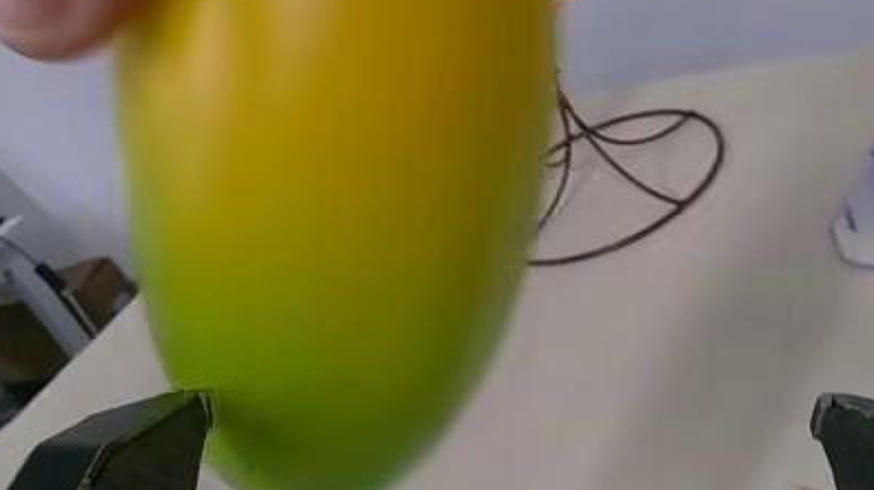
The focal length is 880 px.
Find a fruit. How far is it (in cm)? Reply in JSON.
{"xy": [340, 156], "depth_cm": 7.7}
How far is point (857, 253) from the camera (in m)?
0.396
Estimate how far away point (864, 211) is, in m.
0.400
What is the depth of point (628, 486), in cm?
36.8
